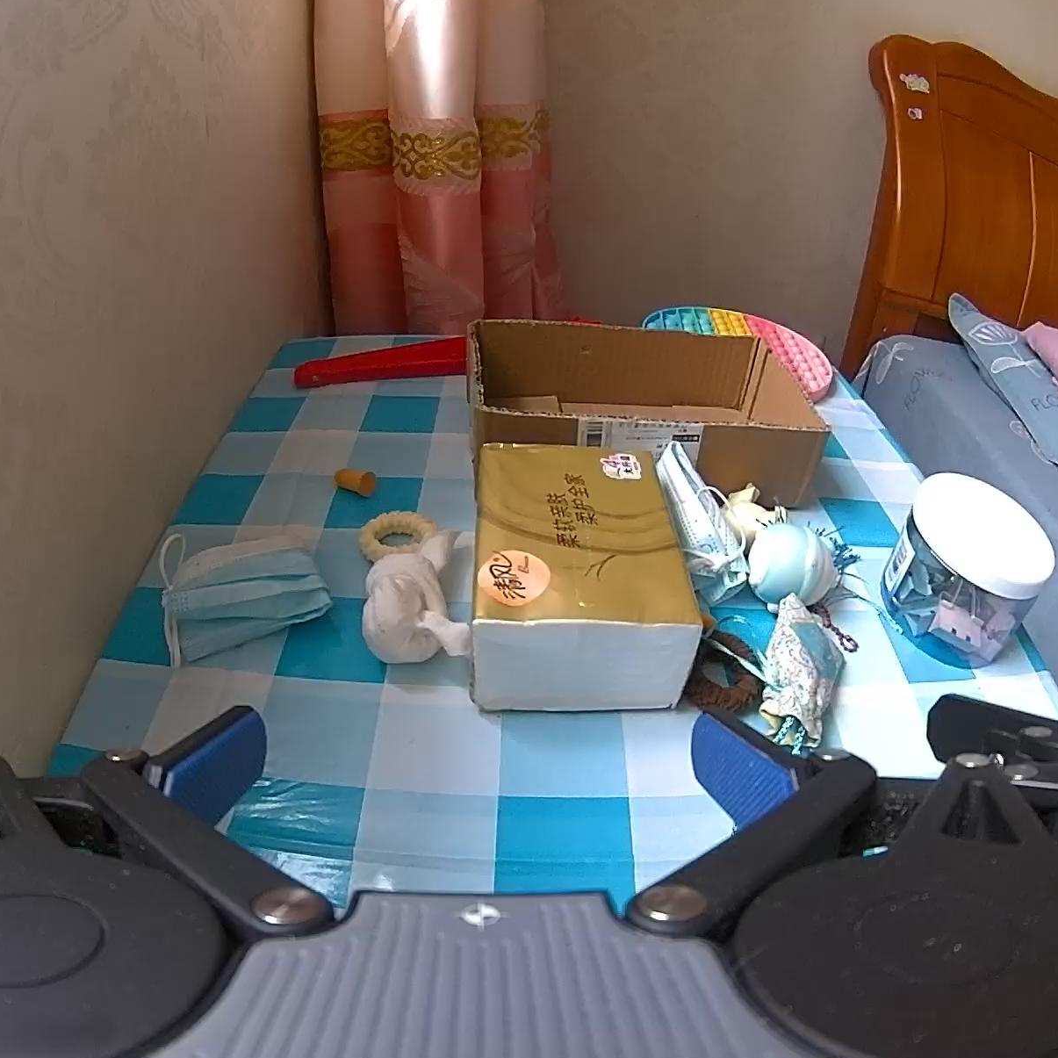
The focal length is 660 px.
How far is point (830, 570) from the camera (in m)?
0.309
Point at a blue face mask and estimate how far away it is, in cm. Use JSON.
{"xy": [226, 596], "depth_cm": 29.7}
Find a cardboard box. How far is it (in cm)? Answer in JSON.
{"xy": [543, 382], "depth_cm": 47.3}
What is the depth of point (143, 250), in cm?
32.0
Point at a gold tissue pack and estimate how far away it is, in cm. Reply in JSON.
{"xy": [586, 616], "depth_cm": 25.0}
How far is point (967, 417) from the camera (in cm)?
75.6
